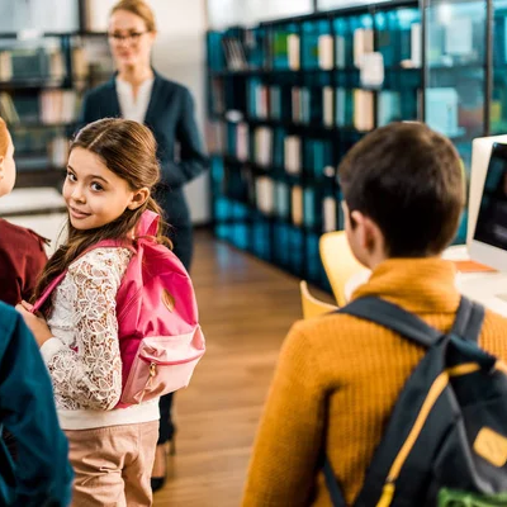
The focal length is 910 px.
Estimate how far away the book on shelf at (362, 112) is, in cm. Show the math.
Edges: (363, 89), (363, 131)
Actual size ~ 26.2 cm
Apparent size = 131 - 89 = 42 px
Depth = focal length * actual size / apparent size = 910 * 26.2 / 42 = 567.7 cm
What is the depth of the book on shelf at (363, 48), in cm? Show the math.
Edges: (358, 28), (358, 68)
Actual size ~ 24.8 cm
Apparent size = 68 - 28 = 40 px
Depth = focal length * actual size / apparent size = 910 * 24.8 / 40 = 564.2 cm
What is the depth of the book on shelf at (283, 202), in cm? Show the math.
Edges: (282, 181), (282, 218)
Actual size ~ 28.7 cm
Apparent size = 218 - 181 = 37 px
Depth = focal length * actual size / apparent size = 910 * 28.7 / 37 = 705.9 cm
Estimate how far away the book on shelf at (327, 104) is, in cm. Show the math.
Edges: (328, 85), (328, 127)
Actual size ~ 28.2 cm
Apparent size = 127 - 85 = 42 px
Depth = focal length * actual size / apparent size = 910 * 28.2 / 42 = 611.0 cm
